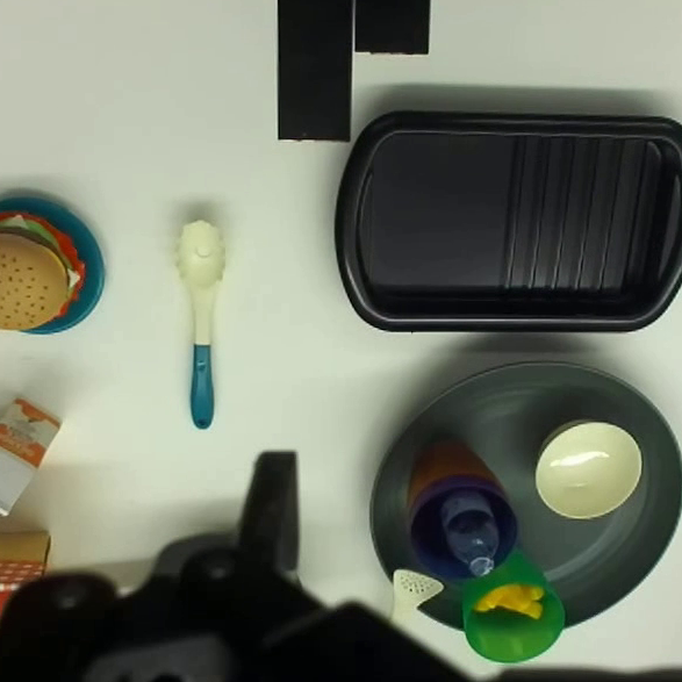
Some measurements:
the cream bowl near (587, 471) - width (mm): 85
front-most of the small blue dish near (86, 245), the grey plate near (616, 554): small blue dish
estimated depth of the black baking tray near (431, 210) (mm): 607
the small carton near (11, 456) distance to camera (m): 0.580
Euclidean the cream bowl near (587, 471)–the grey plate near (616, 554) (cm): 10.5
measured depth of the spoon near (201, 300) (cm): 61.6
